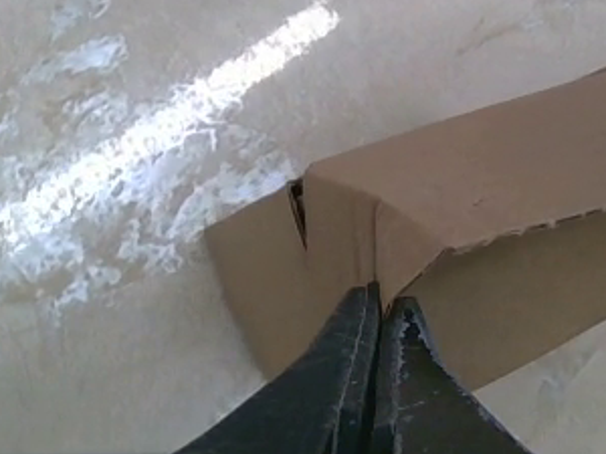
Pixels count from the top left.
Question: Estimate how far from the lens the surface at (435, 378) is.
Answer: 3.9 inches

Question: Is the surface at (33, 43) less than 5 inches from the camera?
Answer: no

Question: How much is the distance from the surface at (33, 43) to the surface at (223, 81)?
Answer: 2.4 inches

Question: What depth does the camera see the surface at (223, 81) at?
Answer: 10.9 inches

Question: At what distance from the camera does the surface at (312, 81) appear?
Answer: 11.2 inches

